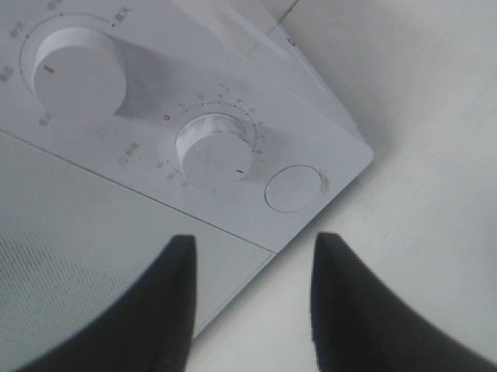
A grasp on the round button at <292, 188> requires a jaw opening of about 36 millimetres.
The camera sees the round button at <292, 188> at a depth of 285 millimetres.
